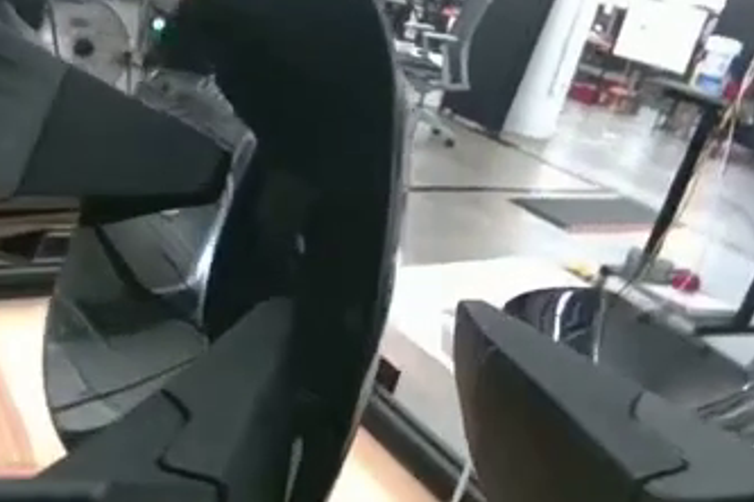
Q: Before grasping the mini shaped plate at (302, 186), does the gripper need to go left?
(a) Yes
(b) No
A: a
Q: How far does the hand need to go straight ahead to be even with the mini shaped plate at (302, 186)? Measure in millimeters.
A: 28mm
